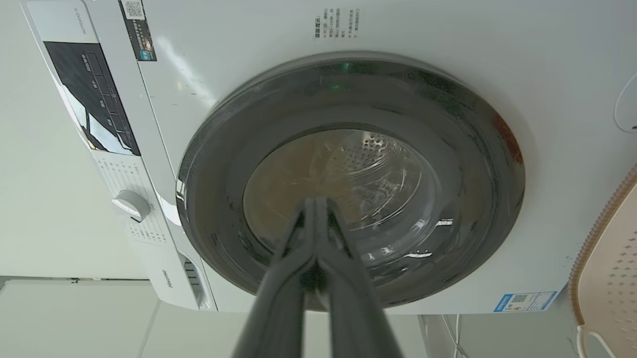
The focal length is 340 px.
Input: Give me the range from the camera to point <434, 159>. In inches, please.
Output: 18.1
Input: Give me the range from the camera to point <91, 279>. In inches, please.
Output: 56.6
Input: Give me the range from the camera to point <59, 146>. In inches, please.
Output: 41.4
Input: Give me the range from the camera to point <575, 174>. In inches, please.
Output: 19.5
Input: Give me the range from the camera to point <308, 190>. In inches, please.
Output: 21.6
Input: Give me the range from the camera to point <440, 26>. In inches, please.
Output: 14.6
